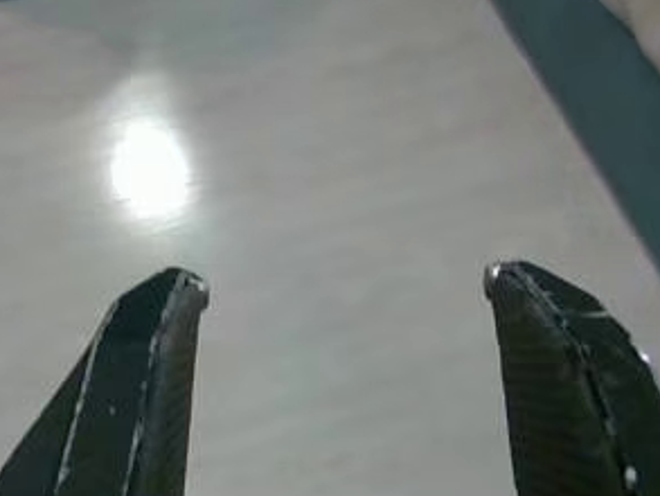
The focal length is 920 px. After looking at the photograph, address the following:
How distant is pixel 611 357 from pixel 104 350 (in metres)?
0.046

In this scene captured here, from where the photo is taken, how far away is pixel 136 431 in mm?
78

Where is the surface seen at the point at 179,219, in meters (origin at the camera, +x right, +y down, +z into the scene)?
(-0.163, -0.030, 0.996)

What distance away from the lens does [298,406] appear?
877mm

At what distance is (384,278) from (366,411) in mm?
141

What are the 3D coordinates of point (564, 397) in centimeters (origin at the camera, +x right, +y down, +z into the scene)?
(2.2, 1.4, 8.8)

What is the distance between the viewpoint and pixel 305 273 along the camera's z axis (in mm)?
950

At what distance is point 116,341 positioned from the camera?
8.8 cm

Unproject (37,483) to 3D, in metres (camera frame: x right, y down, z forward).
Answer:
(-0.023, 0.019, 0.074)

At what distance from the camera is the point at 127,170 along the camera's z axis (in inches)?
40.83

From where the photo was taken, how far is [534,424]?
3.83 inches

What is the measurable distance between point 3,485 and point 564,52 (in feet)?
3.244

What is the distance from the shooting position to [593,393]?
0.271 feet

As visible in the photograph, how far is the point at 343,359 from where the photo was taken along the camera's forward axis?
89.9cm

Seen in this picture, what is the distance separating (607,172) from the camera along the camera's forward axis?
0.985 metres
